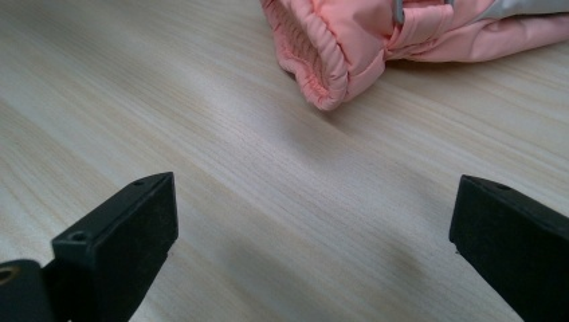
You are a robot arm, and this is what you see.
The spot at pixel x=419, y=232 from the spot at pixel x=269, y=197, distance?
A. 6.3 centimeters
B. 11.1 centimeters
A
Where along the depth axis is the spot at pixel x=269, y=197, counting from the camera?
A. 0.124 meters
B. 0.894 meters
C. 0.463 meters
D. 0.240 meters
A
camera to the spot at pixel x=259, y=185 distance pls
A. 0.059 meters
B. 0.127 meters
B
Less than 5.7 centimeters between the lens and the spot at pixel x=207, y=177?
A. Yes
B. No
B
